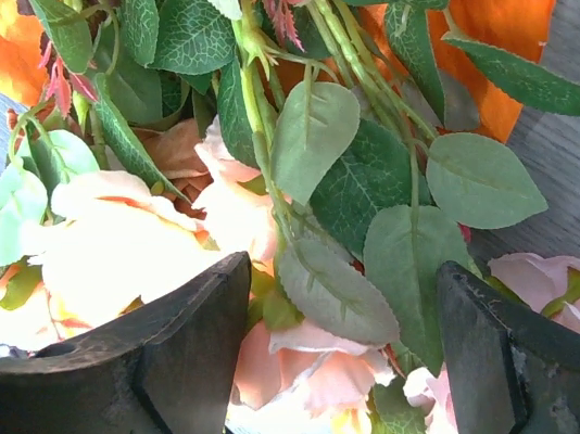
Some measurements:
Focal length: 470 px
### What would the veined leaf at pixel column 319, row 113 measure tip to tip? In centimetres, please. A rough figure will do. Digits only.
4

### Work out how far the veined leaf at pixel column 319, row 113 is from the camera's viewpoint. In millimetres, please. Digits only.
130

